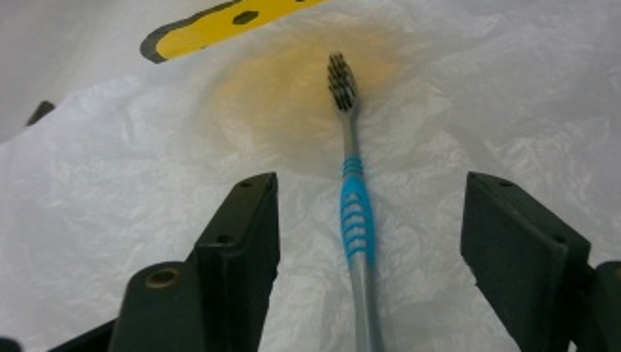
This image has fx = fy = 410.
Question: please estimate depth for the toothbrush at (354, 223)
Roughly is fine.
Answer: About 6 inches

Question: Estimate the distance that separates the toothbrush at (354, 223) and the point at (616, 117). Roughly is fine.
Answer: About 5 inches

Question: What distance is the crinkled white plastic bag at (550, 70) from the camera at? Roughly is fine.
Answer: About 7 inches

Question: How far from the camera would you say the point at (91, 176) is? Roughly is fine.
Answer: About 8 inches

Question: camera to the point at (580, 247) distance pls
Roughly is fine.
Answer: About 3 inches

